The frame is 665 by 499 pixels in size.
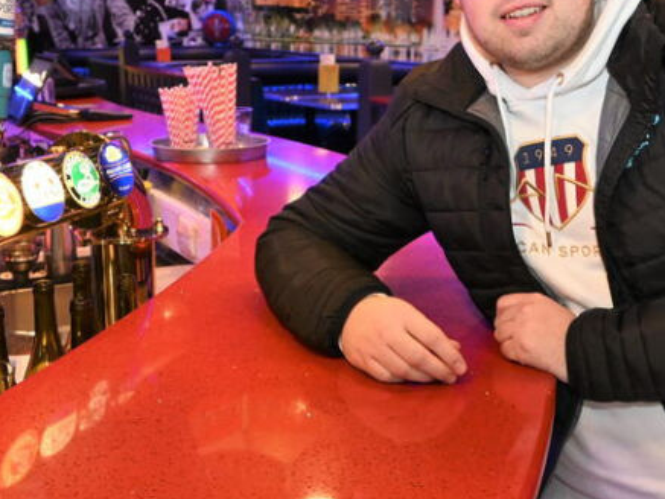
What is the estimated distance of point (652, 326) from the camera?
3.39ft

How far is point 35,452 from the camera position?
34.3 inches

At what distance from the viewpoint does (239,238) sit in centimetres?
178

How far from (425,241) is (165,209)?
1206 mm

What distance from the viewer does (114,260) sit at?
5.14 feet

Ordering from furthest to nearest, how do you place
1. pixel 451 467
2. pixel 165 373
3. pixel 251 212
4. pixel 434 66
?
1. pixel 251 212
2. pixel 434 66
3. pixel 165 373
4. pixel 451 467

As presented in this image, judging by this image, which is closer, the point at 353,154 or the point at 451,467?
the point at 451,467

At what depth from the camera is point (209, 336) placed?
1.19m

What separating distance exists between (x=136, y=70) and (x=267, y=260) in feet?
23.0

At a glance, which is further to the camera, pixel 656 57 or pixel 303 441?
pixel 656 57

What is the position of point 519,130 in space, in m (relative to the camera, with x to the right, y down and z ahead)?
(0.24, -0.15, 1.20)

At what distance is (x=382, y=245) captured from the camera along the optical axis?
1.34m

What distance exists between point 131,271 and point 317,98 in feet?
19.6

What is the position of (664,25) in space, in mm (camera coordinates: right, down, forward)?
(395, -267, 1129)

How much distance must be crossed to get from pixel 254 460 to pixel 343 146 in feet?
25.1

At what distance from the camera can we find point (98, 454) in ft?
2.82

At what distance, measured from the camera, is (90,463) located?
0.84 metres

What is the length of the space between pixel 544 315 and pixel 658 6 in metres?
0.41

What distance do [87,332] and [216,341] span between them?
43 centimetres

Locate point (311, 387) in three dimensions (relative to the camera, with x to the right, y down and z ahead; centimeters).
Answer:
(-2, 15, 103)

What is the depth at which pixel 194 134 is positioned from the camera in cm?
289

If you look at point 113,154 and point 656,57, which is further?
point 113,154

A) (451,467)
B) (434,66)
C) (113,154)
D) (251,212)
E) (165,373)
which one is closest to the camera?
(451,467)
